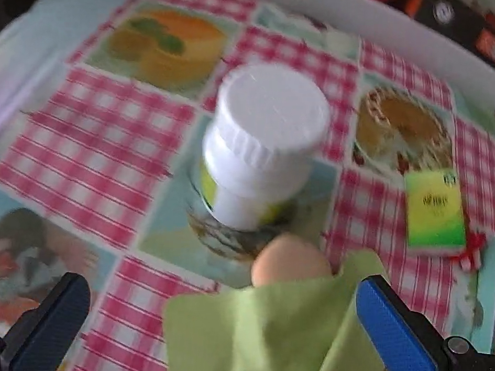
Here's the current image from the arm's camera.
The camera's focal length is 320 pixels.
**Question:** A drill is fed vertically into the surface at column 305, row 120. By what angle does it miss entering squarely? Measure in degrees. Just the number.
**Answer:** 2

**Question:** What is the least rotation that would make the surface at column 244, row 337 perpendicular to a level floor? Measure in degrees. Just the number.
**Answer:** 38

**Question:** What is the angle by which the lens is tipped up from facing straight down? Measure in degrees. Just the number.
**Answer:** 26

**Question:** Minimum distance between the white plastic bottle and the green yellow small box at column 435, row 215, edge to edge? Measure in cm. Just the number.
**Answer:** 10.4

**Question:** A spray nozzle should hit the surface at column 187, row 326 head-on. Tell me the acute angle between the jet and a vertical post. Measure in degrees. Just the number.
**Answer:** 3

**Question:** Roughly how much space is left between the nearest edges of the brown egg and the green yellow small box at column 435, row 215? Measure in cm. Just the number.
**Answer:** 6.6

